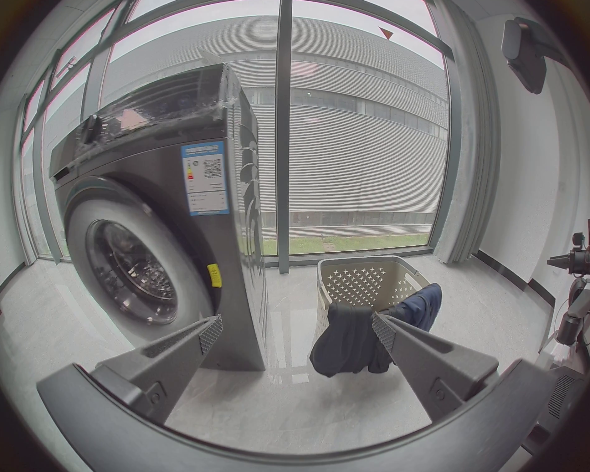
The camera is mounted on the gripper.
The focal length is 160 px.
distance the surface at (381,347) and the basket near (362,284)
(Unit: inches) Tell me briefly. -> 11.9 inches
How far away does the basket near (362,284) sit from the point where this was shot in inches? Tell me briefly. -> Estimated at 25.4 inches.
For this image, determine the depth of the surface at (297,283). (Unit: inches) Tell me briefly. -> The surface at (297,283) sits about 38.9 inches away.
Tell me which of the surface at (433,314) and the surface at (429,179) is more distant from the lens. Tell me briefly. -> The surface at (429,179) is more distant.
